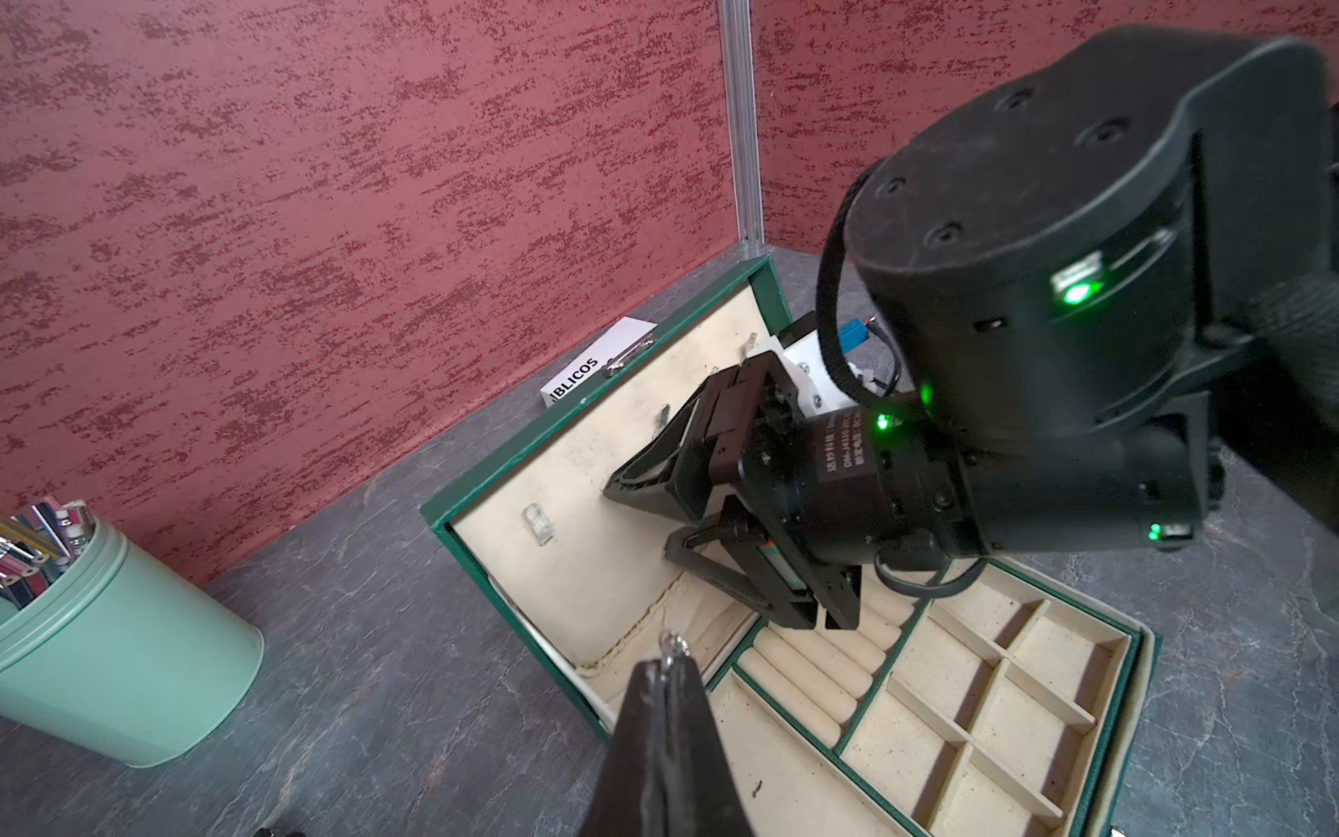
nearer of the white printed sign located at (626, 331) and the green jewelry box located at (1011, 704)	the green jewelry box
